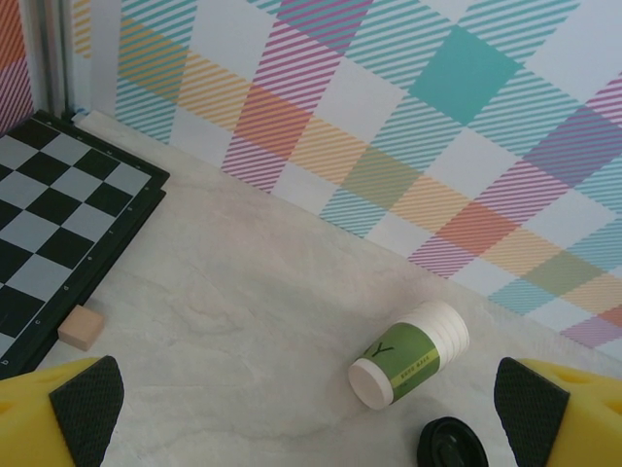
**If I nudge the small wooden block at (x=79, y=331) horizontally to decrease its separation from the gripper, does it move right or left? Answer in JSON.**
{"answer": "right"}

**In a right-to-left scan of the image, is the chessboard at (x=79, y=197) met before or after the midpoint? Answer in JSON.**
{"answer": "after"}

